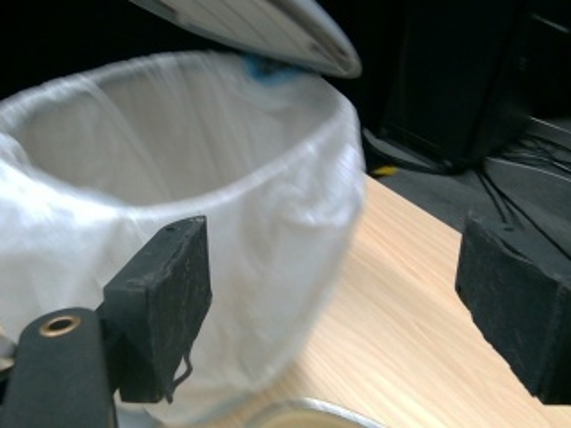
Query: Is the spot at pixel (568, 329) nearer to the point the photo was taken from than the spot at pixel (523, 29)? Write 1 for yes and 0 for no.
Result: 1
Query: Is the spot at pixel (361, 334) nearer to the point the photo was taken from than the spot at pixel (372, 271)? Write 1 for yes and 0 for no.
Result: 1
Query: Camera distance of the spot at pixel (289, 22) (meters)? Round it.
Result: 0.26 meters
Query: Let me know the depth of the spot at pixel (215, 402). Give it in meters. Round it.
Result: 0.27 meters
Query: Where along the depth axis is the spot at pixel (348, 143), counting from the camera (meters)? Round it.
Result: 0.25 meters
